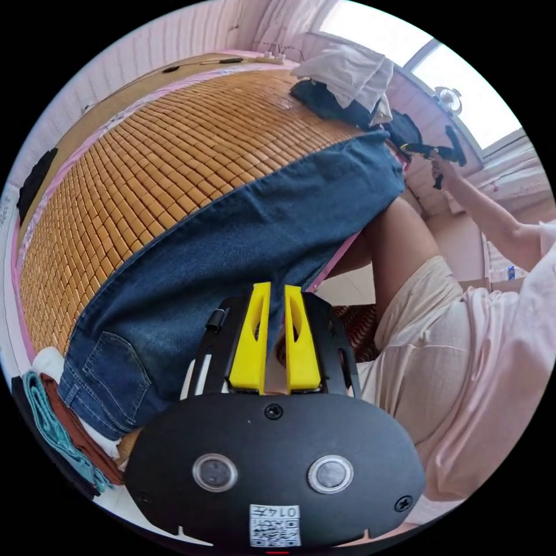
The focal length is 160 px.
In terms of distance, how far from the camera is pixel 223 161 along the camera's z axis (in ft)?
0.954

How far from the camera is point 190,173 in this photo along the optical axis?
27.1 cm

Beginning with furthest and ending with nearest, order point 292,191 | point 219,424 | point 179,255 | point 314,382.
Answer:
point 292,191
point 179,255
point 314,382
point 219,424

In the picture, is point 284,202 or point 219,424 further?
point 284,202

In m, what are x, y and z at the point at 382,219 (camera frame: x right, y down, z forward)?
(0.287, -0.182, 0.389)

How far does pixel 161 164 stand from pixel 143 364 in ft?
1.386

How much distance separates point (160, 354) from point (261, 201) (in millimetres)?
309

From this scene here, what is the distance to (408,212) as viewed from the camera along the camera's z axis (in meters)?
0.351

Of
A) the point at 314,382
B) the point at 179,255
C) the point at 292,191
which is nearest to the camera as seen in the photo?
the point at 314,382

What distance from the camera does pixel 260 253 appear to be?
0.268m

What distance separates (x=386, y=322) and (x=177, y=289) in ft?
1.382

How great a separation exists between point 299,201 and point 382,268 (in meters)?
0.269

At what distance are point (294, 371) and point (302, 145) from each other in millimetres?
501

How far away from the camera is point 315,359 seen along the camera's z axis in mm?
70

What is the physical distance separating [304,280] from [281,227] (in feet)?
0.345

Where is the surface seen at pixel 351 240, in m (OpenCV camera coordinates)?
(0.180, -0.112, 0.385)

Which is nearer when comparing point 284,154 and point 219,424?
point 219,424

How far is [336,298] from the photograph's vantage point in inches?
36.10

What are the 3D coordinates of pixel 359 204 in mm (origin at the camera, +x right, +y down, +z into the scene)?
(192, -194, 343)

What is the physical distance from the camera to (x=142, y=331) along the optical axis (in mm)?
189

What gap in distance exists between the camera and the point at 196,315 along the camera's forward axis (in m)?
0.219

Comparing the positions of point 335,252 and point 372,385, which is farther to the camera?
point 335,252

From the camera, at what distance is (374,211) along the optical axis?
0.356 m
